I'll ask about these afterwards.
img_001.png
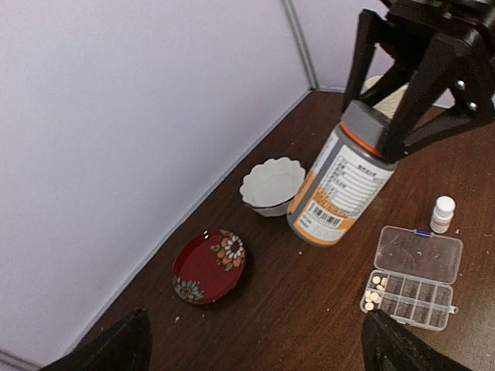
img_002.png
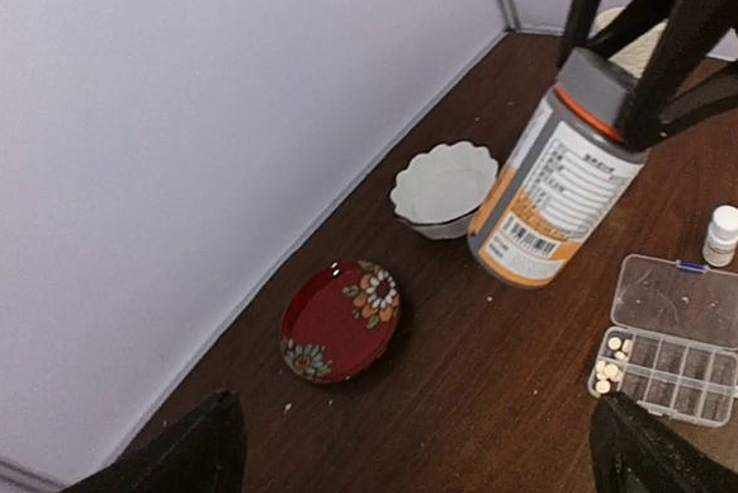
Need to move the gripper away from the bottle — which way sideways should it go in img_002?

Left

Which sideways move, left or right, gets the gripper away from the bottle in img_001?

Left

